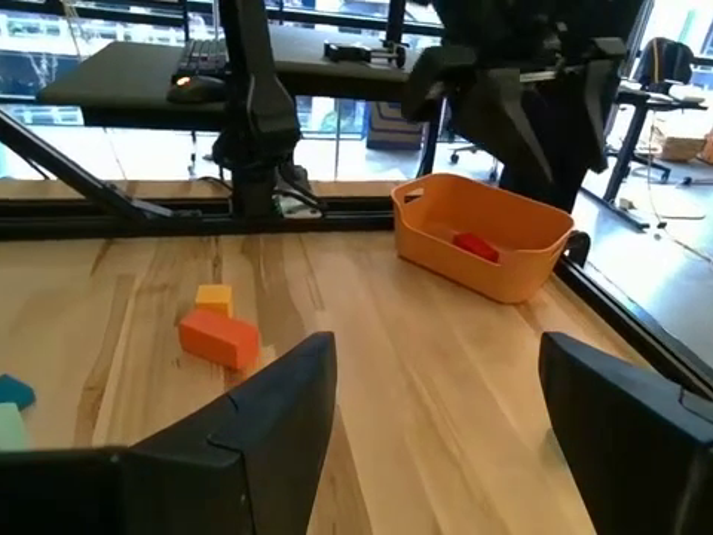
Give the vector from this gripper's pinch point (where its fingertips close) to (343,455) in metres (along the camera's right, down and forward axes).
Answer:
(-0.029, 0.117, 0.243)

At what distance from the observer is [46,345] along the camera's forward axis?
0.429 metres

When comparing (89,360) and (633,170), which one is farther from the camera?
(633,170)

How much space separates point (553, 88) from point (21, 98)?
346.3 cm

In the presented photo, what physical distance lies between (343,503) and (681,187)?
4303mm

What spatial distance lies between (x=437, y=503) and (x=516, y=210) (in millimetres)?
402

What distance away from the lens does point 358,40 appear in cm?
110.8

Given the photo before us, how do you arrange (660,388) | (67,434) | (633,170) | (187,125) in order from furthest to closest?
(633,170)
(187,125)
(67,434)
(660,388)

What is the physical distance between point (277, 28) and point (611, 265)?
2.115m

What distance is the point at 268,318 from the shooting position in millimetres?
483

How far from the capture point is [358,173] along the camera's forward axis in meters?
3.119

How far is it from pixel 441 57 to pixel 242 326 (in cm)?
26.8

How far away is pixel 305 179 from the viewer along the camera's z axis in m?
0.729

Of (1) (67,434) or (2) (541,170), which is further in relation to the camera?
(1) (67,434)

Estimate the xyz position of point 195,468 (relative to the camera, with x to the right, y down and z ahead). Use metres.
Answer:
(-0.016, 0.020, 0.049)

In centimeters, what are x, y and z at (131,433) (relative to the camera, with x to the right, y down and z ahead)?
(-15.9, 11.8, 35.8)

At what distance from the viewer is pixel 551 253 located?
50.6 centimetres

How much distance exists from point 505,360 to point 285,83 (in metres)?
0.713

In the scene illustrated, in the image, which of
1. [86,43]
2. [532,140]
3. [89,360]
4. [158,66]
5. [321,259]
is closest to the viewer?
[532,140]

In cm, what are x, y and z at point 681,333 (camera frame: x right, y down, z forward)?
(143.1, 29.2, 200.5)

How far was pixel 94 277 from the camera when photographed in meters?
0.520

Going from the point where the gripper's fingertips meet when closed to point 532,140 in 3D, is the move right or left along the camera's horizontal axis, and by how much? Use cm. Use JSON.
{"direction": "right", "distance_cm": 9.2}

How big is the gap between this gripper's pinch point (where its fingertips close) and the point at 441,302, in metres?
0.429

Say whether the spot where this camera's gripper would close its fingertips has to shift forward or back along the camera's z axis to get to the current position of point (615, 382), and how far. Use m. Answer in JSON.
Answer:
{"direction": "back", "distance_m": 0.034}

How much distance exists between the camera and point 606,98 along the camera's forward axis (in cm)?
34.4

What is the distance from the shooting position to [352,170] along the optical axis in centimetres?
316.1

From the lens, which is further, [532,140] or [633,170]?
[633,170]
